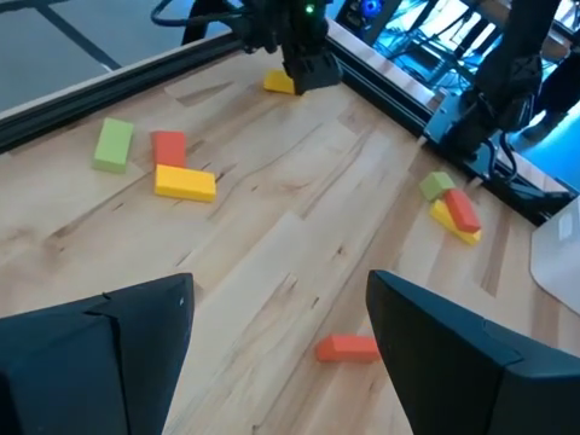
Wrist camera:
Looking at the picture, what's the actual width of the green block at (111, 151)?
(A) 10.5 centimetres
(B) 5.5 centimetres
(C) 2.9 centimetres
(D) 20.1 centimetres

C

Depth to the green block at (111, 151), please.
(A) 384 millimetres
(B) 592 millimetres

A

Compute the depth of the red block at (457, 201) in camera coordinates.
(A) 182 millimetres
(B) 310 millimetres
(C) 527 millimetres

C

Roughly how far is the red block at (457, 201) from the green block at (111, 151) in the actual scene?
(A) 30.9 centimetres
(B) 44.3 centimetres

B

